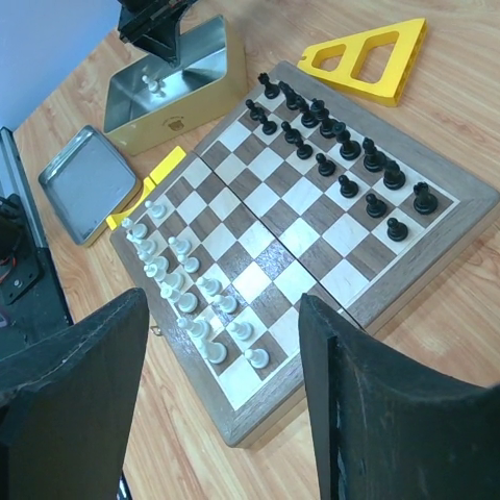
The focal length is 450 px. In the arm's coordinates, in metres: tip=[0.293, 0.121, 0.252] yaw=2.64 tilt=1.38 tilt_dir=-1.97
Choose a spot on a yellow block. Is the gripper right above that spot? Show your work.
Yellow block: at (404, 33)
Going straight down, the gripper lands at: (374, 400)
Offset right in the image ≈ 0.081 m
Offset up in the image ≈ 0.341 m
Image right, in the arm's axes = (cos(yaw), sin(yaw)) = (cos(2.64), sin(2.64)) = (-0.877, 0.481)
Image up, in the arm's axes = (-sin(yaw), cos(yaw)) = (-0.481, -0.877)
Move = offset right × image right + offset up × image up = 0.081 × (-0.877, 0.481) + 0.341 × (-0.481, -0.877) = (-0.235, -0.260) m
Goal = tip + move = (0.293, 0.121) + (-0.235, -0.260) = (0.058, -0.139) m
Distance to move = √((-0.235)² + (-0.260)²) = 0.350 m
Lined up (within 0.02 m)? 0.350 ≥ 0.02, so no
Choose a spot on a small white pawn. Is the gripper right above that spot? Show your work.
Small white pawn: at (254, 354)
Going straight down, the gripper lands at: (374, 400)
Offset right in the image ≈ -0.086 m
Offset up in the image ≈ 0.037 m
Image right, in the arm's axes = (cos(yaw), sin(yaw)) = (cos(2.64), sin(2.64)) = (-0.877, 0.481)
Image up, in the arm's axes = (-sin(yaw), cos(yaw)) = (-0.481, -0.877)
Move = offset right × image right + offset up × image up = -0.086 × (-0.877, 0.481) + 0.037 × (-0.481, -0.877) = (0.058, -0.074) m
Goal = tip + move = (0.293, 0.121) + (0.058, -0.074) = (0.351, 0.047) m
Distance to move = √(0.058² + (-0.074)²) = 0.094 m
Lined up (within 0.02 m)? 0.094 ≥ 0.02, so no
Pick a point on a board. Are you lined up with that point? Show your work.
Board: at (288, 240)
Going straight down, the gripper lands at: (374, 400)
Offset right in the image ≈ -0.053 m
Offset up in the image ≈ 0.139 m
Image right, in the arm's axes = (cos(yaw), sin(yaw)) = (cos(2.64), sin(2.64)) = (-0.877, 0.481)
Image up, in the arm's axes = (-sin(yaw), cos(yaw)) = (-0.481, -0.877)
Move = offset right × image right + offset up × image up = -0.053 × (-0.877, 0.481) + 0.139 × (-0.481, -0.877) = (-0.020, -0.147) m
Goal = tip + move = (0.293, 0.121) + (-0.020, -0.147) = (0.273, -0.026) m
Distance to move = √((-0.020)² + (-0.147)²) = 0.148 m
Lined up (within 0.02 m)? 0.148 ≥ 0.02, so no
